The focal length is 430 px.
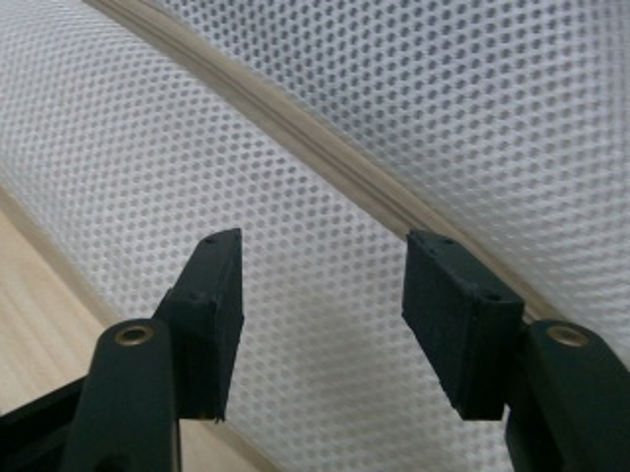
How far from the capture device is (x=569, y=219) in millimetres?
122

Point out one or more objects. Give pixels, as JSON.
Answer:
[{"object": "mesh", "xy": [315, 295]}, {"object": "zipper", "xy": [335, 148]}]

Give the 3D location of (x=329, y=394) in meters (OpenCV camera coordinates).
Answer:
(0.004, 0.041, 0.110)

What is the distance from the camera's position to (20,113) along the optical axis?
6.71 inches

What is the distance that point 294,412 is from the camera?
109 mm

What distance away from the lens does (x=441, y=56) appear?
115 mm

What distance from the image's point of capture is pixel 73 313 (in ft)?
0.503

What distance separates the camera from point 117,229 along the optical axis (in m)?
0.139

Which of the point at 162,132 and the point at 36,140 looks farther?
the point at 36,140

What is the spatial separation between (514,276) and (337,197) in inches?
2.04

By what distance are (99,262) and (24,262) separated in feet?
0.123

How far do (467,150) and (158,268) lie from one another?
9.5cm

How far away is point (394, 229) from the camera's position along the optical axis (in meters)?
0.117

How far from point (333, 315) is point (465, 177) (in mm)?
51

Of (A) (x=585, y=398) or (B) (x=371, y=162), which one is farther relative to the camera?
(B) (x=371, y=162)

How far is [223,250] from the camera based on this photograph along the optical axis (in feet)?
0.281

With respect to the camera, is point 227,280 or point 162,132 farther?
point 162,132

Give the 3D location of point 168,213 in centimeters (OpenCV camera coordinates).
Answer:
(-4.7, -0.7, 13.5)
